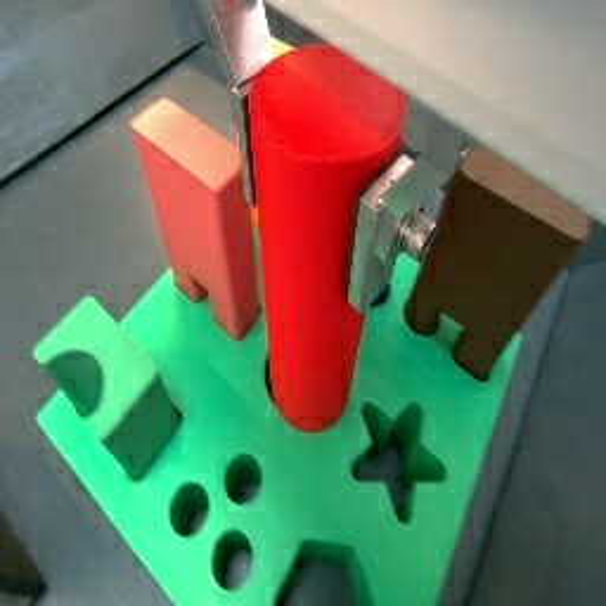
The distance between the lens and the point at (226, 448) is 219 millimeters.
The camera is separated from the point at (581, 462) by 232 millimeters.
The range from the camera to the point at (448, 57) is 68 millimeters.
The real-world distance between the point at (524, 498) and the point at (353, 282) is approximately 195 millimeters.
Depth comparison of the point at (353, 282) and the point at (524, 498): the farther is the point at (524, 498).
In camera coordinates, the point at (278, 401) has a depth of 222 millimeters.
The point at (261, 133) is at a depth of 115 millimeters.
